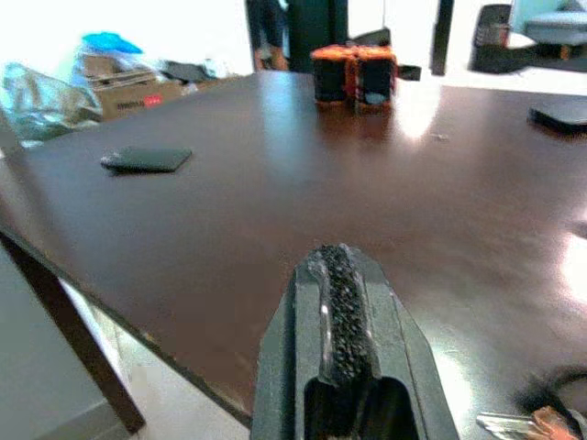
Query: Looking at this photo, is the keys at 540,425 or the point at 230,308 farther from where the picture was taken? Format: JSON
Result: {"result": "point at 230,308"}
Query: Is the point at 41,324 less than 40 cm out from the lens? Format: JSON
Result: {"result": false}
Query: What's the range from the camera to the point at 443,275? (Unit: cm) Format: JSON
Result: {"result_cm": 26.9}
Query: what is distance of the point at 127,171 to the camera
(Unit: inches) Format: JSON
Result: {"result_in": 19.5}
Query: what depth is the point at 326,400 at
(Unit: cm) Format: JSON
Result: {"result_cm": 6.6}
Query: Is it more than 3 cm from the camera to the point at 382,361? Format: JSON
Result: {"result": true}
